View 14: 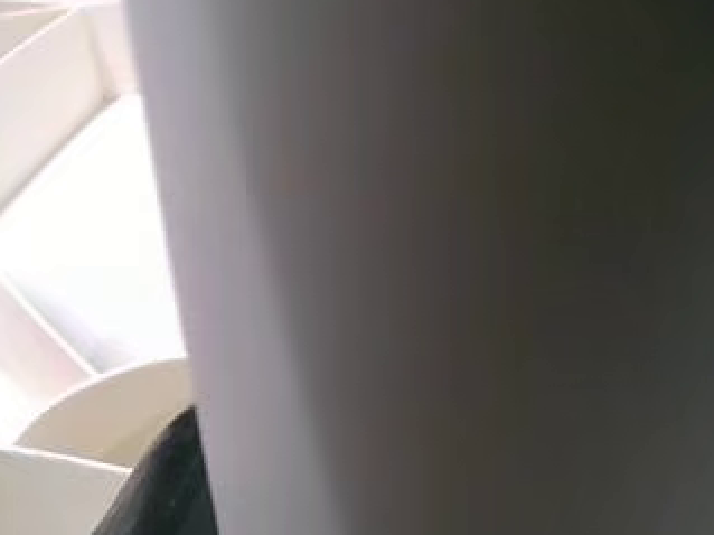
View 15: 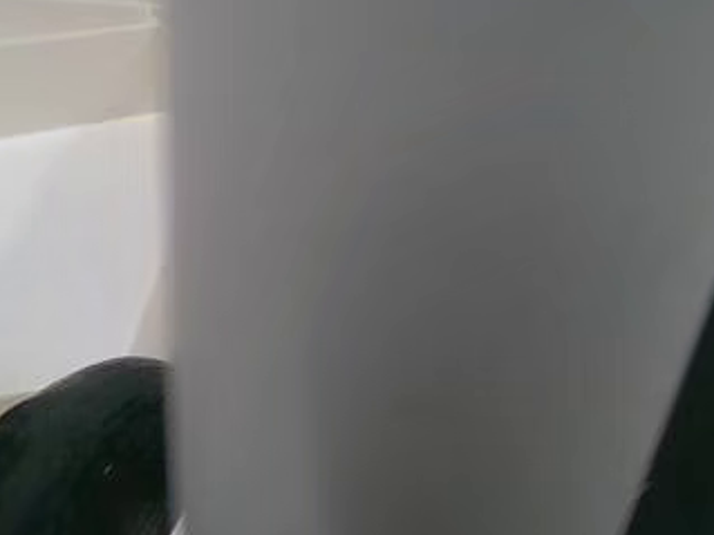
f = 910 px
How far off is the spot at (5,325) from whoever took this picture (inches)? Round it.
9

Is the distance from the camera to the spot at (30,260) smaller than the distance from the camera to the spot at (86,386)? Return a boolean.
false

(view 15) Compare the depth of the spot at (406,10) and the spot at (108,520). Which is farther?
spot at (108,520)

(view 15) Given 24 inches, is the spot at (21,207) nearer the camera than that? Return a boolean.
true

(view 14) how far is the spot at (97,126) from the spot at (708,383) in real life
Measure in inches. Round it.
10

